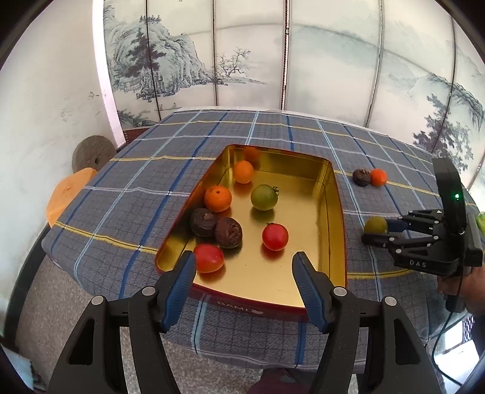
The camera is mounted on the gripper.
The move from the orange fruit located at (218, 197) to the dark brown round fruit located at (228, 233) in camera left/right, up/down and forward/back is 1.6 cm to the right, 4.1 cm down and 3.8 cm back.
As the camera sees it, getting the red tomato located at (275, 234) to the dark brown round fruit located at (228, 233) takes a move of 5.2 cm to the left, 0.2 cm up and 0.2 cm forward.
